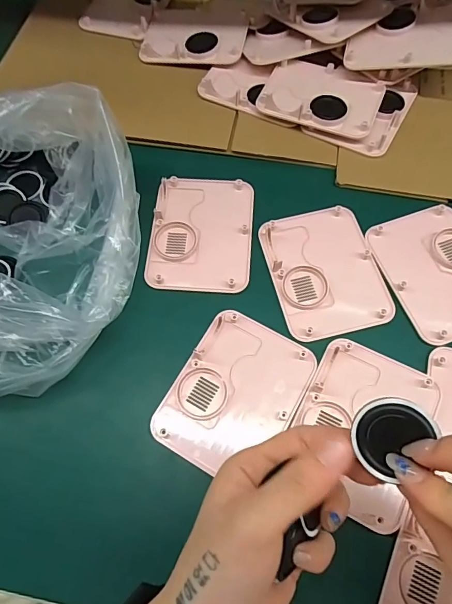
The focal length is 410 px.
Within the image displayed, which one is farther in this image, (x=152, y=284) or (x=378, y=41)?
(x=378, y=41)

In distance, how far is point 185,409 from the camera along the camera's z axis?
0.334m

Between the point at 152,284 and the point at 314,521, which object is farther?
the point at 152,284

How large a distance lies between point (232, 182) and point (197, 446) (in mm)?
257

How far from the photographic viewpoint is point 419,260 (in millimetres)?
383

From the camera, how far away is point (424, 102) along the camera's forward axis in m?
0.461

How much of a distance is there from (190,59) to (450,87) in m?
0.305

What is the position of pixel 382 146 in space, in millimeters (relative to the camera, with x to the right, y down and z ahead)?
(165, -163, 432)

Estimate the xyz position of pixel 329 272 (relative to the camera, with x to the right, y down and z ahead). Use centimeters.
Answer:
(9.7, -2.7, 38.3)

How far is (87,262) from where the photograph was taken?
0.360 metres

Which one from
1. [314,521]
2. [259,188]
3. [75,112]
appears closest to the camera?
[314,521]

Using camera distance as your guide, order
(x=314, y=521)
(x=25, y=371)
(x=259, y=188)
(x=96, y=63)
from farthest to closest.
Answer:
(x=96, y=63)
(x=259, y=188)
(x=25, y=371)
(x=314, y=521)

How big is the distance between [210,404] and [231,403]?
0.69 inches

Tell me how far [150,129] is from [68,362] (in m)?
0.256

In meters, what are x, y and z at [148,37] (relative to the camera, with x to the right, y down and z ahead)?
(-0.095, -0.323, 0.503)

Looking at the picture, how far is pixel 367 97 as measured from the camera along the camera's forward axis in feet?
1.468

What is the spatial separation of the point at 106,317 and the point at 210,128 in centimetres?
24.3

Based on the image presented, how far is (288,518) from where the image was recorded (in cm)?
17.9

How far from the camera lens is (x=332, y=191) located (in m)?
0.419

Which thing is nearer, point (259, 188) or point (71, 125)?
point (71, 125)

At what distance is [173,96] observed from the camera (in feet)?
1.532

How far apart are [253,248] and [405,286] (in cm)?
14.2

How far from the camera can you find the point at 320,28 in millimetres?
465
